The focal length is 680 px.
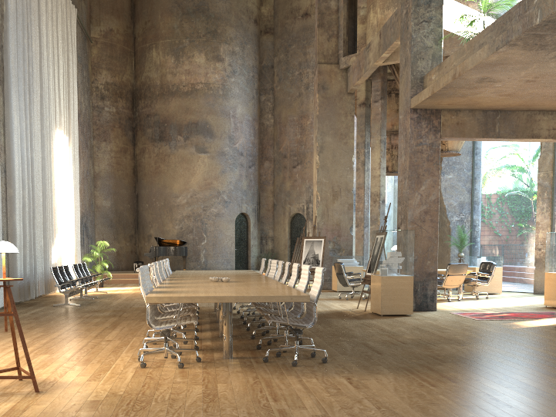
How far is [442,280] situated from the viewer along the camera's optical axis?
15692 millimetres

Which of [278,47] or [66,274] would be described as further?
[278,47]

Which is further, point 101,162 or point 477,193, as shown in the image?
point 477,193

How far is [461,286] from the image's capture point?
16.1 m

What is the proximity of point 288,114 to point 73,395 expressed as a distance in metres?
22.9

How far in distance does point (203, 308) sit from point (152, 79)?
15.2 m

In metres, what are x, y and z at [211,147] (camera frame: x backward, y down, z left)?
(-26.30, -2.27, 2.52)

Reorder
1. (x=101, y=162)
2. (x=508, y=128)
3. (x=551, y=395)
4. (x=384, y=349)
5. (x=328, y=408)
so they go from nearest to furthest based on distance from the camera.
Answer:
(x=328, y=408), (x=551, y=395), (x=384, y=349), (x=508, y=128), (x=101, y=162)

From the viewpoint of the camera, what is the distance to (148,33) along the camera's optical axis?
88.6 ft

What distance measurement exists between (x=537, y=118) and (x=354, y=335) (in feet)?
21.9

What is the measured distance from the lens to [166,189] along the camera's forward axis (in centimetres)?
2626

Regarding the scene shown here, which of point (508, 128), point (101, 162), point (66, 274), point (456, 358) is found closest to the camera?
point (456, 358)

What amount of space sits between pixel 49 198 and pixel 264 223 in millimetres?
12105

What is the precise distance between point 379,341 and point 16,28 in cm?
1087

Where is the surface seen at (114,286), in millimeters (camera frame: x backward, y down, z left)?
(-21574, 2490, 5256)

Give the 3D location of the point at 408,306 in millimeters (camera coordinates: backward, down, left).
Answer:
(-12111, 1757, -2346)

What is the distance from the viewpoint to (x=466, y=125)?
13367 millimetres

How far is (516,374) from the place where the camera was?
648 cm

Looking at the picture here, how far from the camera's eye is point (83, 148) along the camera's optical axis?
939 inches

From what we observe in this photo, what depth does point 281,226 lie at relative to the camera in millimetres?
27739

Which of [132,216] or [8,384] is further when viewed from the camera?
[132,216]

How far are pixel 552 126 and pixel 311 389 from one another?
981 cm

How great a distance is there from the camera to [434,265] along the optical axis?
13.1 m
